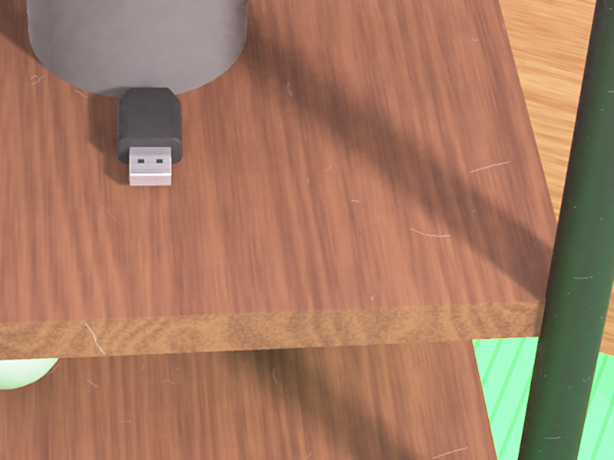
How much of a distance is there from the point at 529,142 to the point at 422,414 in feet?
0.435

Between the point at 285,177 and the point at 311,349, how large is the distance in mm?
142

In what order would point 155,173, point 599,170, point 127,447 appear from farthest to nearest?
point 127,447 > point 155,173 > point 599,170

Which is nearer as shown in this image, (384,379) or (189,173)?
(189,173)

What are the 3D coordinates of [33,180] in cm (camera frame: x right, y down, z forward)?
(-7.9, -1.4, 63.3)

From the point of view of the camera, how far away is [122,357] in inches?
29.96

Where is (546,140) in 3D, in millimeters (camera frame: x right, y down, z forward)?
(164, -62, 1501)

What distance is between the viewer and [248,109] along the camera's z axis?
2.164 ft

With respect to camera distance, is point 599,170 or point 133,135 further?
point 133,135

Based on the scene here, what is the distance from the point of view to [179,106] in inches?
25.39

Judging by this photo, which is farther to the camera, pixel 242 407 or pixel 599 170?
pixel 242 407

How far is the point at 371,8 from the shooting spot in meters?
0.698

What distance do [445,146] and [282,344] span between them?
0.086 meters

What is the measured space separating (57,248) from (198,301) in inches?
1.75

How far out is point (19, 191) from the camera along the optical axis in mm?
629

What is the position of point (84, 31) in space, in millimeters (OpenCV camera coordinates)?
(-66, -59, 646)

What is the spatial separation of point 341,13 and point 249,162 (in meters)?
0.078

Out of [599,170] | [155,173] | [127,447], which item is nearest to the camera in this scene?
[599,170]

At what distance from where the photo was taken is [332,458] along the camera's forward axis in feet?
2.403

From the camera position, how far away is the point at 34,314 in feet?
1.949

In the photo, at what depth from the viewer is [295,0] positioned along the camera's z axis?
0.699 metres

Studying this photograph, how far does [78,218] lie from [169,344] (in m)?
0.048

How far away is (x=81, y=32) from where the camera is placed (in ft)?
2.123
